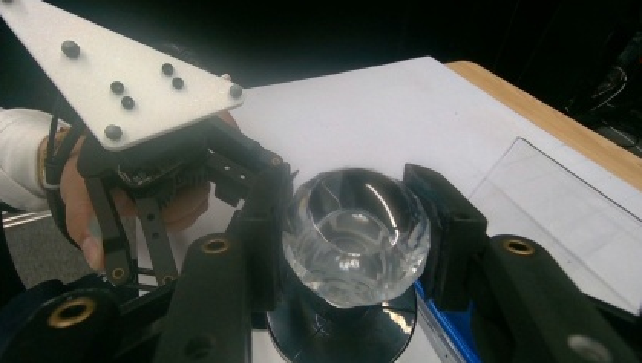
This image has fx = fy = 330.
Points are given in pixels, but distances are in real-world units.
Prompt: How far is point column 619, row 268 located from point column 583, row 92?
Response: I'd say 1.659 meters.

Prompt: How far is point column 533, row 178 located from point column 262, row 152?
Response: I'd say 0.217 meters.

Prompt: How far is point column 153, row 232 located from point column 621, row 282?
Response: I'd say 0.357 meters.

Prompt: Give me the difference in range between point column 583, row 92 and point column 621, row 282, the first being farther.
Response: Depth difference is 1.269 meters.

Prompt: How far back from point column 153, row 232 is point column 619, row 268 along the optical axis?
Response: Just about 0.123 meters.

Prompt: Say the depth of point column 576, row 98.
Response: Somewhere near 1.562 meters.

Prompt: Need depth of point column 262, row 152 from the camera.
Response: 0.202 meters from the camera.

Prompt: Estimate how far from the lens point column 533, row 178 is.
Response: Roughly 0.267 meters.

